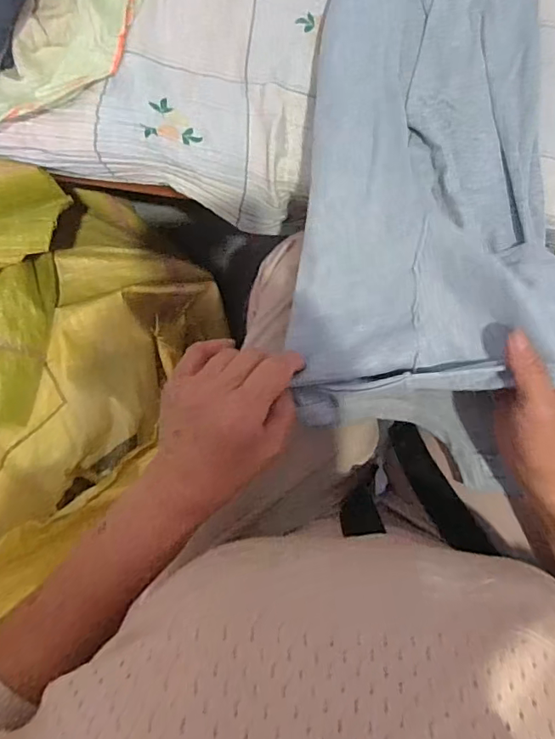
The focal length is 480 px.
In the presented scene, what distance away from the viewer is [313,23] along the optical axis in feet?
1.371

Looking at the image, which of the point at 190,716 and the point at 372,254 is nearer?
the point at 190,716

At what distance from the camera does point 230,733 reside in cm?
22.4

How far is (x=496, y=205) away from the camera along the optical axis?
398 millimetres

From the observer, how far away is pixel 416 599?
0.919ft

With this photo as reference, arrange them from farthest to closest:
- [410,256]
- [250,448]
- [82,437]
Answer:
1. [82,437]
2. [410,256]
3. [250,448]

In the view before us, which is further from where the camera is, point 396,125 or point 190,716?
point 396,125

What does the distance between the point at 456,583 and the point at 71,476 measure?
47.2 centimetres

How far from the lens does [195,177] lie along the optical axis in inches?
18.33

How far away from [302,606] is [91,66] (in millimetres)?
483

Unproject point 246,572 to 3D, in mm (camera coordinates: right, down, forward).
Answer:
(-12, 103, 302)

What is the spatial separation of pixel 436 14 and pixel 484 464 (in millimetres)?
423

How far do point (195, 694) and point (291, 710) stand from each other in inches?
1.55

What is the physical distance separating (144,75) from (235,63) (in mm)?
92

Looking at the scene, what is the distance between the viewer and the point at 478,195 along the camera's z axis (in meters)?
0.400

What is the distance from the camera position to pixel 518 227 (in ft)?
1.277

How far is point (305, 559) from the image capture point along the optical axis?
0.311 metres

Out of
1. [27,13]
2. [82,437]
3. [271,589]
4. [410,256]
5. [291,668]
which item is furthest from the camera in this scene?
[82,437]

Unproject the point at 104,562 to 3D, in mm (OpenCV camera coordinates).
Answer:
(-101, 107, 343)

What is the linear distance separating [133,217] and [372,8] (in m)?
0.526

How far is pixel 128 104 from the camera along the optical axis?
0.447m

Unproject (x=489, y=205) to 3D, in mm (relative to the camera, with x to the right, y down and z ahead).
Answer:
(197, -153, 398)

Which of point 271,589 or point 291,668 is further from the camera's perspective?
point 271,589
